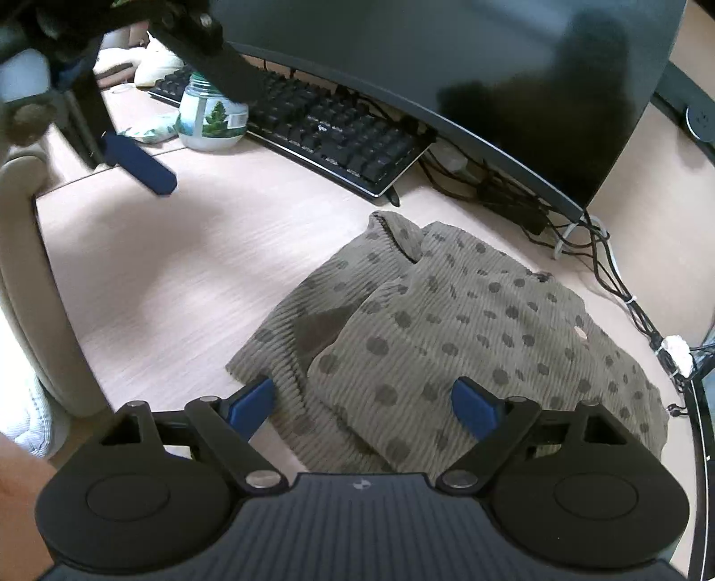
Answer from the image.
<question>Which is closer to where the photo was taken from, the light wooden desk near x=179, y=250 or the large dark monitor near x=447, y=67?</question>
<answer>light wooden desk</answer>
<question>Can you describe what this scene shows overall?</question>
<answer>A robot gripper with blue-tipped fingers is above a pale desk where a spotted piece of fabric lies loosely folded. Behind it are a dark monitor, a black keyboard, a jar and a tangle of cables. Part of another robotic arm reaches in from the upper left.</answer>
<question>Which sits closer to the camera, the black keyboard near x=335, y=134 or pixel x=403, y=87, in this frame?</question>
<answer>pixel x=403, y=87</answer>
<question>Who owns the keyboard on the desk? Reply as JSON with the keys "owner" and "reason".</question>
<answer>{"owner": null, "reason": "The photo does not show who the keyboard belongs to."}</answer>
<question>What's the distance between the black keyboard near x=335, y=134 and the light wooden desk near x=179, y=250? [centimetres] Just the number.</question>
<answer>21.6</answer>
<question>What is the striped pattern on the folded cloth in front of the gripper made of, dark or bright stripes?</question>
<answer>The cloth is patterned with dark polka dots rather than dark or bright stripes.</answer>
<question>Check: pixel x=196, y=340 nearer than 37 centimeters to camera?</question>
<answer>Yep.</answer>
